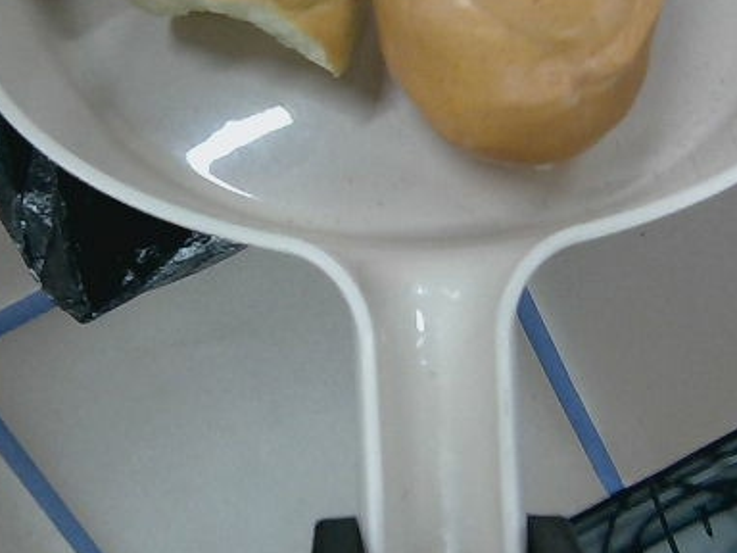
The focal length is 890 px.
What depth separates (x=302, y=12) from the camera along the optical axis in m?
0.207

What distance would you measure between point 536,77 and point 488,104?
0.037ft

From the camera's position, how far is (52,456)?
17.58 inches

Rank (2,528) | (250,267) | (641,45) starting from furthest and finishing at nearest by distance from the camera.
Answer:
(2,528) → (250,267) → (641,45)

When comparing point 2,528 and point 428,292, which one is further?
point 2,528

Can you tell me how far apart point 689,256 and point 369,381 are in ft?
1.100

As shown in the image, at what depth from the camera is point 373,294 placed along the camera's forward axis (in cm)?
16.3

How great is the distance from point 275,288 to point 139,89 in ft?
0.683

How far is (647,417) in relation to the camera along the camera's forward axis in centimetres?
49.1

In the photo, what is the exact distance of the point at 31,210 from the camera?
0.939ft

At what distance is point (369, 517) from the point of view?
0.150 m

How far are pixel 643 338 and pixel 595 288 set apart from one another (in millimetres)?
43

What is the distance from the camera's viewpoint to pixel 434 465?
153 mm

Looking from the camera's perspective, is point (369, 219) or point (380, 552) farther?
point (369, 219)

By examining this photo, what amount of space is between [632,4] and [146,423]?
0.335 meters

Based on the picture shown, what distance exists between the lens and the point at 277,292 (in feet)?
1.402

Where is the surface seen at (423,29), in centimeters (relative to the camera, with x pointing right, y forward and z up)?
(1.2, 18.9, 5.3)

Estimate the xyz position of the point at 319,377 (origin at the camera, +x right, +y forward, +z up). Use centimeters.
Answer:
(-2.5, 44.9, -5.0)

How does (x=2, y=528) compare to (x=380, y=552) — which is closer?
(x=380, y=552)

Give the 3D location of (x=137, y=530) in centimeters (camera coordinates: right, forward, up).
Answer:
(-12.1, 47.1, -13.3)

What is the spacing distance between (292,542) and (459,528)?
0.359m

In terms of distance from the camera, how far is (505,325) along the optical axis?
0.159m

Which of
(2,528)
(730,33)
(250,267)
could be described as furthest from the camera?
(2,528)
